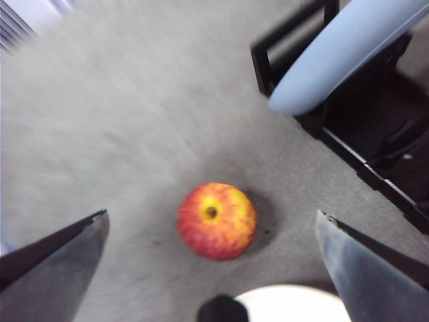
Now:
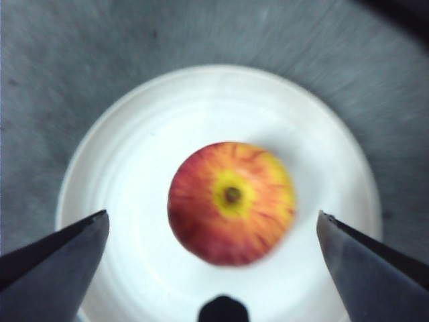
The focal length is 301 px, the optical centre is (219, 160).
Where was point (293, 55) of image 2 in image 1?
hidden
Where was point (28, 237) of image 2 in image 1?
out of view
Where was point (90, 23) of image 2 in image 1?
hidden
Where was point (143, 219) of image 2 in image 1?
out of view
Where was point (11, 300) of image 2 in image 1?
on the gripper
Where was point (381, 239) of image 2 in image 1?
out of view
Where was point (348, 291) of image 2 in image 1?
on the gripper
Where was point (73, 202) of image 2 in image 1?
out of view
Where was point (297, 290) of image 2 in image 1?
out of view
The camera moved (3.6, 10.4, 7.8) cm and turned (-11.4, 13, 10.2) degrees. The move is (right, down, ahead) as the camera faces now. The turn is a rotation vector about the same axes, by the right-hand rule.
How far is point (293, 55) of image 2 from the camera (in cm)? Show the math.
Match in image 1: hidden, so can't triangulate
Estimated depth ≈ 22.8 cm
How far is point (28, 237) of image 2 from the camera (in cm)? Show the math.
Match in image 1: out of view, so can't triangulate
Estimated depth ≈ 22.5 cm
